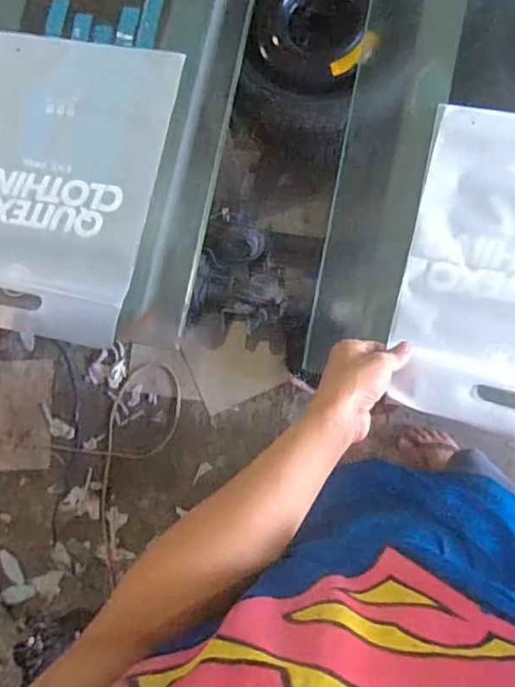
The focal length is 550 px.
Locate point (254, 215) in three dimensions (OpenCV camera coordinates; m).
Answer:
(-0.003, -0.355, 1.494)

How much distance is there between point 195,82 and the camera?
681 millimetres

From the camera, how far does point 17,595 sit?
1.494 metres

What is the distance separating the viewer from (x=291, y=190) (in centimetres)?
143.2

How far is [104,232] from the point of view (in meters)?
0.658

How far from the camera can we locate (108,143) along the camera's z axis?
67.5 cm

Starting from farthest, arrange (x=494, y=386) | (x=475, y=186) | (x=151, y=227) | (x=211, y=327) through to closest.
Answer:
(x=211, y=327) → (x=151, y=227) → (x=475, y=186) → (x=494, y=386)

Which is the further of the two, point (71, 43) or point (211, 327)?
point (211, 327)

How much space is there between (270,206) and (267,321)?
34.2 cm

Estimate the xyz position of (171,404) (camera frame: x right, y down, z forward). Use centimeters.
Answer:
(-22.6, 15.7, 153.1)

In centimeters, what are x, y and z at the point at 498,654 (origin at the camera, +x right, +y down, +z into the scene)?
(14.2, 18.0, 32.0)

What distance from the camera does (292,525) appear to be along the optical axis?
46.1cm

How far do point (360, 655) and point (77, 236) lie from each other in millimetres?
531

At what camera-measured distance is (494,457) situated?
1.373 meters

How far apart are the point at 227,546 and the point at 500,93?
3.740ft

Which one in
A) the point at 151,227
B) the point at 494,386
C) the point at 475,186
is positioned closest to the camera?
the point at 494,386

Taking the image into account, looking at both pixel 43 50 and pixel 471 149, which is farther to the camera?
pixel 43 50

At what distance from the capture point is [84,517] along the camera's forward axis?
1519 mm

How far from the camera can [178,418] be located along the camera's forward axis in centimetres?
152.2

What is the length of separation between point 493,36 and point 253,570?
1.176 meters

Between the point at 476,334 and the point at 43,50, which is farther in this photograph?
the point at 43,50

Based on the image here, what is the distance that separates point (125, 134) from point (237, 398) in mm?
932

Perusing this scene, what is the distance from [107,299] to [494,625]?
19.55 inches
